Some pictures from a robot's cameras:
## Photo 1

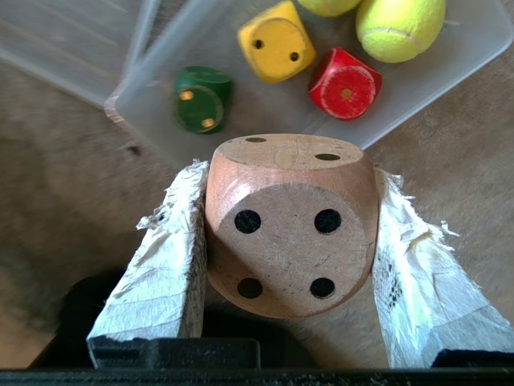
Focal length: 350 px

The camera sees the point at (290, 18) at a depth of 27.3 cm.
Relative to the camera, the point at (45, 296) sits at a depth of 56.6 cm.
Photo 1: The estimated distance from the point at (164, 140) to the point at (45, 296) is 38.0 cm.
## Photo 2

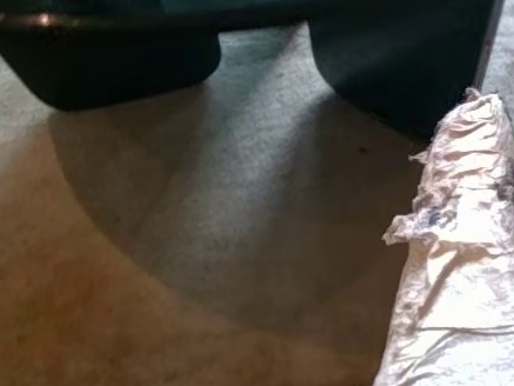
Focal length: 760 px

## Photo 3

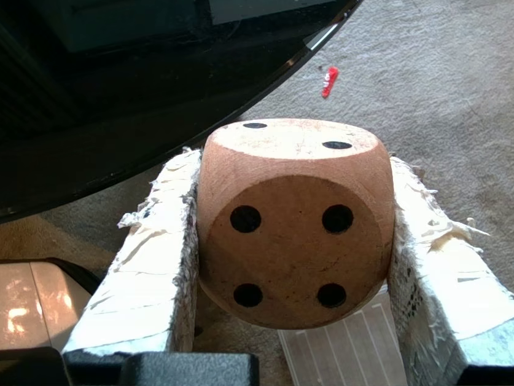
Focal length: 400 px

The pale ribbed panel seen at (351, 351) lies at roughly 63.9 cm from the camera.
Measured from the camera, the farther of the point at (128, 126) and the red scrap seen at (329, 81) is the red scrap seen at (329, 81).
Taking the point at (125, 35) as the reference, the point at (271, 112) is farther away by 46.6 cm.
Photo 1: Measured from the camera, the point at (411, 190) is 40.6 cm away.
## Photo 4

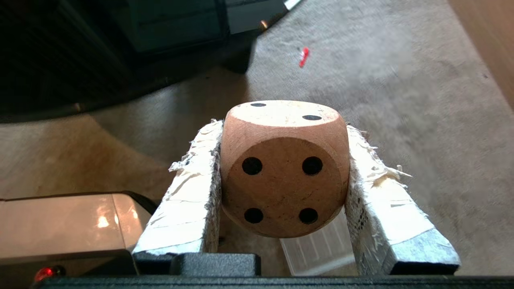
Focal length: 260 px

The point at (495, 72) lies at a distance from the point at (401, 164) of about 43.9 cm.
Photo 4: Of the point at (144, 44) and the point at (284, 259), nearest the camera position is the point at (144, 44).
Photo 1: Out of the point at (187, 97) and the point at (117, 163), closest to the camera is the point at (187, 97).
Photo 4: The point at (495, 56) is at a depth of 78.8 cm.
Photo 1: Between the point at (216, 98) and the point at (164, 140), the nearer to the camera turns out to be the point at (216, 98).
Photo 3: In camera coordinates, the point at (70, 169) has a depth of 26.7 cm.
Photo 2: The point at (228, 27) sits 49.3 cm from the camera.
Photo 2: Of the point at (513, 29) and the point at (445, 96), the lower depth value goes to the point at (445, 96).
